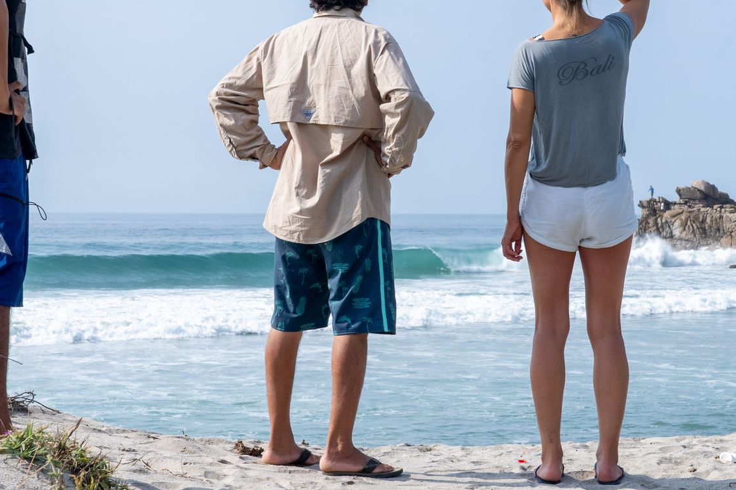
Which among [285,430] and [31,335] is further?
[31,335]

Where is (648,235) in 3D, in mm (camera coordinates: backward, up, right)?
(-37583, 396, 11766)

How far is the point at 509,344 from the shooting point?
32.3ft

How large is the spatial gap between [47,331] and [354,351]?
797cm

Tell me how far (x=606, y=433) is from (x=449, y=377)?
12.3ft

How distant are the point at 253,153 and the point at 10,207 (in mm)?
1192

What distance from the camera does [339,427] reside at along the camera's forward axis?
3.85 meters

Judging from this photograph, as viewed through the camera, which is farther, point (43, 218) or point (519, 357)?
point (519, 357)

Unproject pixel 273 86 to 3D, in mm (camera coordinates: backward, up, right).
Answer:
(-3863, 681, -404)

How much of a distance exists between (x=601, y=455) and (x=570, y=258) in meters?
0.88

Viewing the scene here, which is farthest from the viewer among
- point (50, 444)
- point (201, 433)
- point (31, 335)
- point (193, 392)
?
point (31, 335)

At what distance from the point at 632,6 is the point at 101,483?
2887 millimetres

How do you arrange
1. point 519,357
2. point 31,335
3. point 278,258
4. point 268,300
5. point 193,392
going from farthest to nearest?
point 268,300, point 31,335, point 519,357, point 193,392, point 278,258

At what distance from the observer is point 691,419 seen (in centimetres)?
595

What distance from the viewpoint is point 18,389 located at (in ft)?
24.2

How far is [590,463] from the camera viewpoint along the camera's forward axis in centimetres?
436

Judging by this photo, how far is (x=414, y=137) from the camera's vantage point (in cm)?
362

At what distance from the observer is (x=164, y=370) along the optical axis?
8.30 m

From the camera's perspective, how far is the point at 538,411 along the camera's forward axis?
152 inches

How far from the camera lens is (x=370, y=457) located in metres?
4.11

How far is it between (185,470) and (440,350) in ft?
18.9

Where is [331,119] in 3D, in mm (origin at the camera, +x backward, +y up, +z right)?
(-3718, 519, -150)
